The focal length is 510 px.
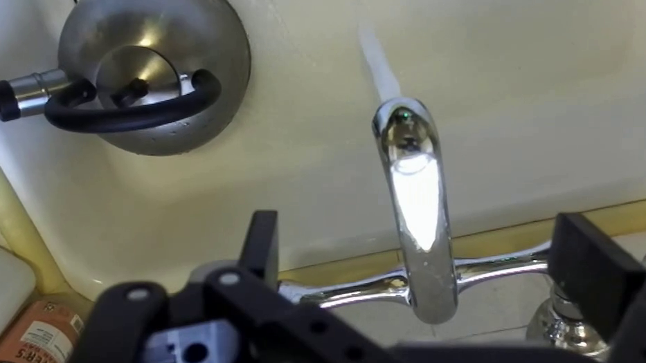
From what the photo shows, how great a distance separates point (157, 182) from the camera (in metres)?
0.646

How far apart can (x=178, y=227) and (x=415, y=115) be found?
44.8 centimetres

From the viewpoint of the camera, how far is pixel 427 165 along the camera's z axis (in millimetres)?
234

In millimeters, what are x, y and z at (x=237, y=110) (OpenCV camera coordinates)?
(-97, -80, 570)

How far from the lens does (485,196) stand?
531mm

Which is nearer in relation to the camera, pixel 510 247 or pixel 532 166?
pixel 510 247

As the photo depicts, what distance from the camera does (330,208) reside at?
587mm

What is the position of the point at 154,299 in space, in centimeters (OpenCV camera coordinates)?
(-3.5, 2.5, 10.6)

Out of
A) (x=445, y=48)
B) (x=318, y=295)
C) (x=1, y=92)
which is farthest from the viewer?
(x=445, y=48)

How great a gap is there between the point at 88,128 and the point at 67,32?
14.2cm

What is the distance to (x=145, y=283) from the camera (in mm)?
111

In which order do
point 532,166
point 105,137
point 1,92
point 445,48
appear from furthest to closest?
point 445,48 > point 532,166 > point 105,137 > point 1,92

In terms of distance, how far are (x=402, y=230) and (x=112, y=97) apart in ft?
0.963

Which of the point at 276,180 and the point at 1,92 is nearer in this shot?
the point at 1,92

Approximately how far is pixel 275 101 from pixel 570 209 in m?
0.342

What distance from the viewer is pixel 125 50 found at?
46.0cm

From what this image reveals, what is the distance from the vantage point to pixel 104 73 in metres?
0.452

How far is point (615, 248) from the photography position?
0.134m

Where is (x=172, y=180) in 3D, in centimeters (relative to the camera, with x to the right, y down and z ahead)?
(-19.3, -0.1, 65.0)

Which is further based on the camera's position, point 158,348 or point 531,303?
point 531,303

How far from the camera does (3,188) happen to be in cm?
48.1

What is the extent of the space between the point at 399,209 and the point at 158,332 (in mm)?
162

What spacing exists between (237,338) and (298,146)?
20.95 inches
